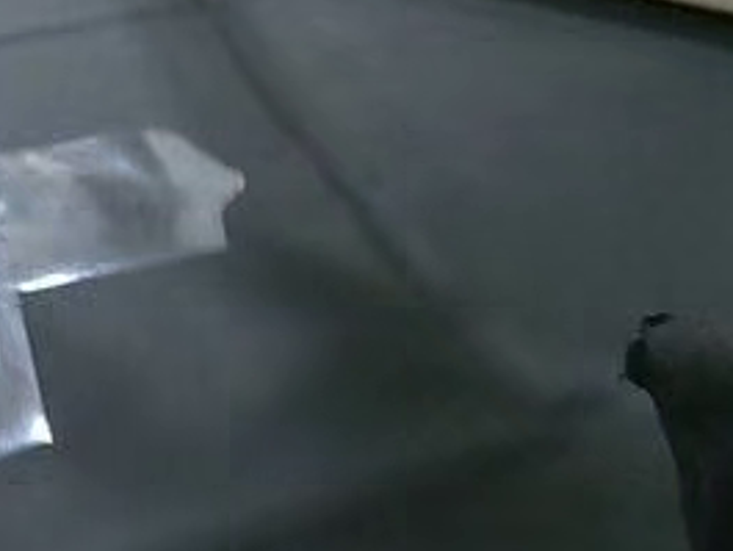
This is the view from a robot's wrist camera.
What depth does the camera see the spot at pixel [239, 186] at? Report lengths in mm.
257 mm

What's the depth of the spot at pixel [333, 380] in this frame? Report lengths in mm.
205 mm

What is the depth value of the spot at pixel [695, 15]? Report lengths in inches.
13.2 in

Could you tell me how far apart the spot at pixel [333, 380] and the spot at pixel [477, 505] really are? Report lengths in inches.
1.5 in

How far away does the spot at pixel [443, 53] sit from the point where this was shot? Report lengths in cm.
31.4 cm

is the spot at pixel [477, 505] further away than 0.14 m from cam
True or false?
True

